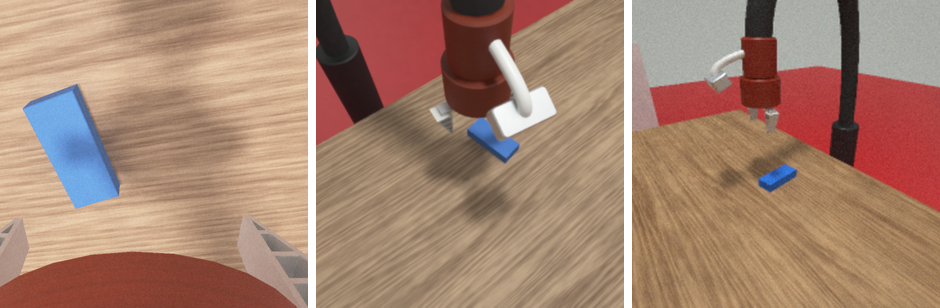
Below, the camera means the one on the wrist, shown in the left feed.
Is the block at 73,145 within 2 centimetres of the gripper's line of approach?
no
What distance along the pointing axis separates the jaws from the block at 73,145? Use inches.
approx. 4.1 inches
